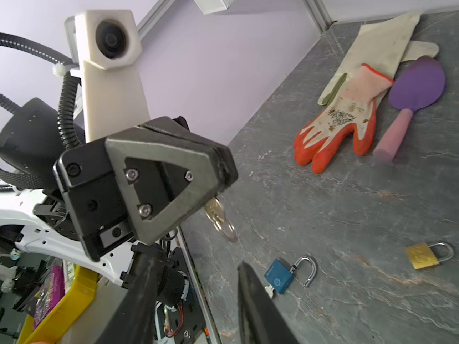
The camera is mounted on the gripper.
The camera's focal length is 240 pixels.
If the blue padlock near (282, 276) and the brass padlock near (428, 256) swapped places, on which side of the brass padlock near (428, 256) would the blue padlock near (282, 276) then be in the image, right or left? right
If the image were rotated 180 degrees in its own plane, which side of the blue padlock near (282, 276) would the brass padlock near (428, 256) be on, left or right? left
